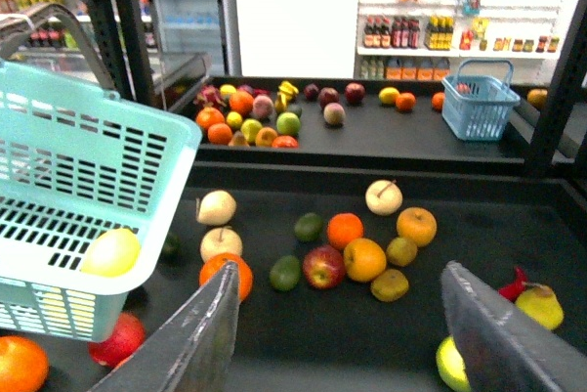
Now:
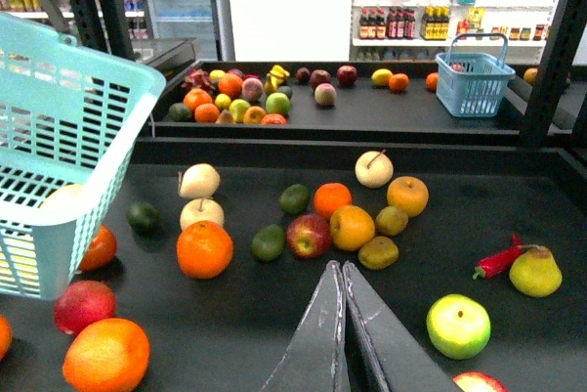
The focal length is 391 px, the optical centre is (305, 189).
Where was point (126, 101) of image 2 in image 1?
[163, 149]
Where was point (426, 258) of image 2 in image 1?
[434, 290]
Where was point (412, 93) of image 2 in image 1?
[418, 112]
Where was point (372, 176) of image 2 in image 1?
[382, 205]
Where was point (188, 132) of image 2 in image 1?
[203, 154]
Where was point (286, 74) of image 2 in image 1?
[295, 91]
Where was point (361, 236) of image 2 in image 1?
[374, 268]
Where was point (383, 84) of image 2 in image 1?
[390, 103]
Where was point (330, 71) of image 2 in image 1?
[338, 88]
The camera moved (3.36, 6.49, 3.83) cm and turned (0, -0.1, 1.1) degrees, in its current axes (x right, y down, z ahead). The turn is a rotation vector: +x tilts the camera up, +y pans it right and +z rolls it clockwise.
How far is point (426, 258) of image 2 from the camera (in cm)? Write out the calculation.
Same point in image 1: (434, 290)
Lens distortion: small
Corrected for the turn = (434, 290) rotated by (0, 0.1, -1.1) degrees = (437, 288)
Parallax in y = 288 - 258 = 30 px
Pixels from centre = 288 - 189 = 99 px
Depth = (focal length * move down - pixels from centre * move ahead) / parallax = (391 * 6.49 - 99 * 3.83) / 30 = (2537.59 - 379.17) / 30 = 2158.42 / 30 = 71.9 cm
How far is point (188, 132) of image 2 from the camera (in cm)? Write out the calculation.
Same point in image 1: (203, 154)
Lens distortion: small
Corrected for the turn = (203, 154) rotated by (0, 0.1, -1.1) degrees = (203, 156)
Parallax in y = 156 - 132 = 24 px
Pixels from centre = 156 - 189 = -33 px
Depth = (focal length * move down - pixels from centre * move ahead) / parallax = (391 * 6.49 - (-33) * 3.83) / 24 = (2537.59 - (-126.39)) / 24 = 2663.98 / 24 = 111.0 cm
